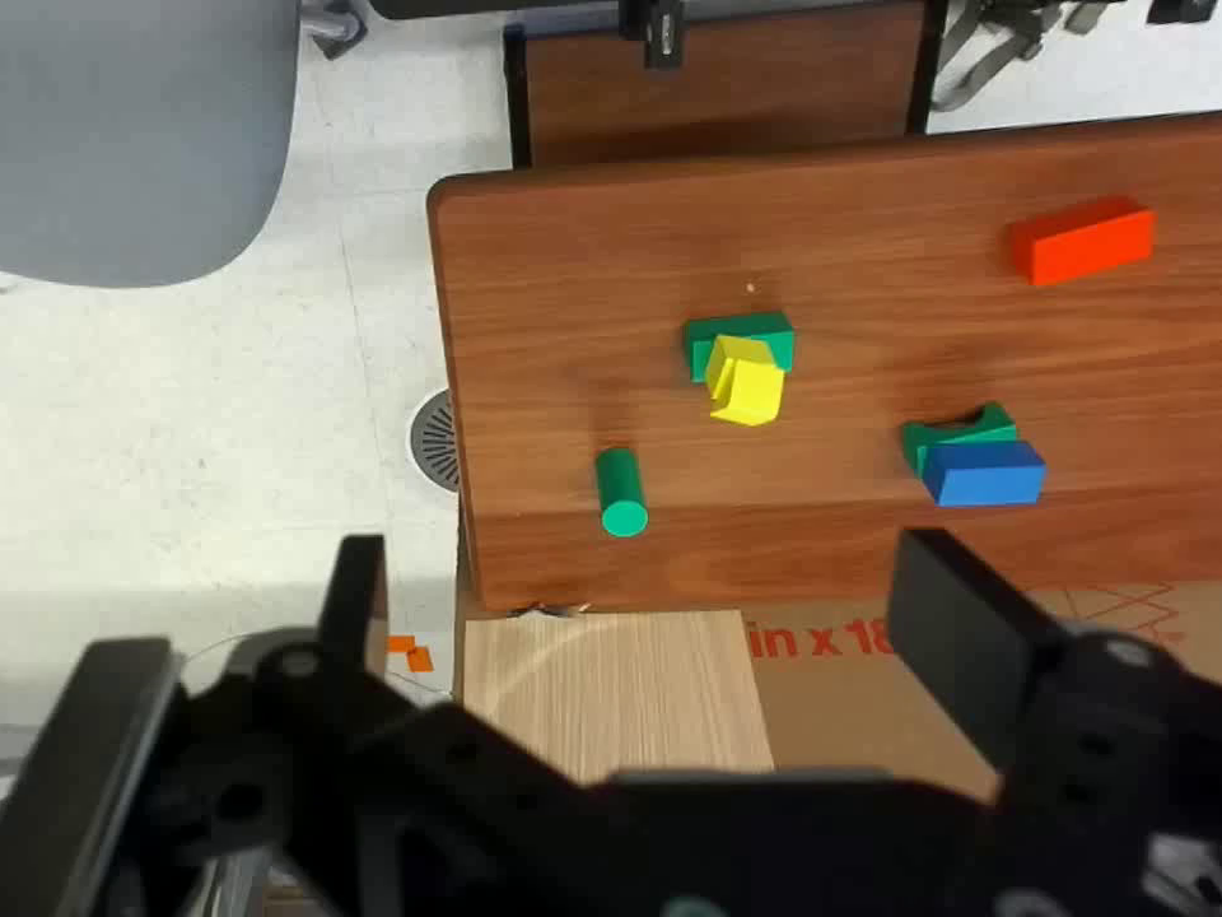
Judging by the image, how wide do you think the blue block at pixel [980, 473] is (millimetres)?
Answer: 42 mm
